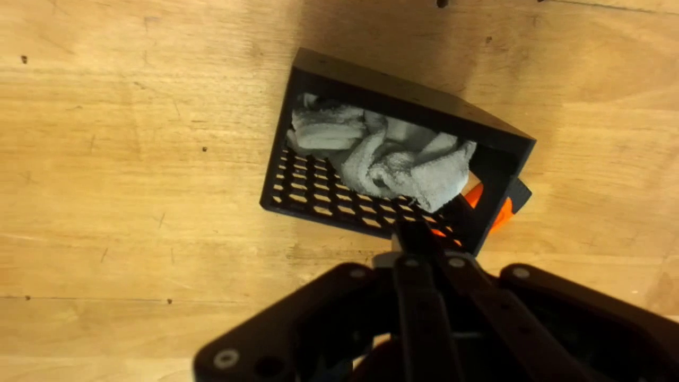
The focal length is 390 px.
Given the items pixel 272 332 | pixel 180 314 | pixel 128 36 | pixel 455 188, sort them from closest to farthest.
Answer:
1. pixel 272 332
2. pixel 455 188
3. pixel 128 36
4. pixel 180 314

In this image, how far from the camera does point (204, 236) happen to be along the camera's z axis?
0.370 m

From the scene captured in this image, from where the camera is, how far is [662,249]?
1.345 feet

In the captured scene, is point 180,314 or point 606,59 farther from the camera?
point 180,314

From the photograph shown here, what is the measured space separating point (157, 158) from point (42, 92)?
0.316ft

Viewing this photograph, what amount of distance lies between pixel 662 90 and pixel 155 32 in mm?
422

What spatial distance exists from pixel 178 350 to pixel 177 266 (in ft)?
0.370

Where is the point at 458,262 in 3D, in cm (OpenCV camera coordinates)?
(3.8, 2.3, 12.8)

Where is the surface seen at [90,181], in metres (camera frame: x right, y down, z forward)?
(-0.218, -0.011, 0.341)

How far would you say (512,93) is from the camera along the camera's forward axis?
33.1 cm

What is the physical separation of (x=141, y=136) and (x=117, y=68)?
5.6 cm

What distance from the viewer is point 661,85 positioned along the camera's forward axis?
33.6 centimetres

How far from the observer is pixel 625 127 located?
350mm

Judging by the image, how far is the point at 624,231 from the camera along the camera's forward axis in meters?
0.398

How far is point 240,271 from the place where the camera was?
0.389 metres

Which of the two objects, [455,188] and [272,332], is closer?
[272,332]

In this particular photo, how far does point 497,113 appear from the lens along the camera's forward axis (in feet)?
1.107

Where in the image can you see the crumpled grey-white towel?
(414, 170)
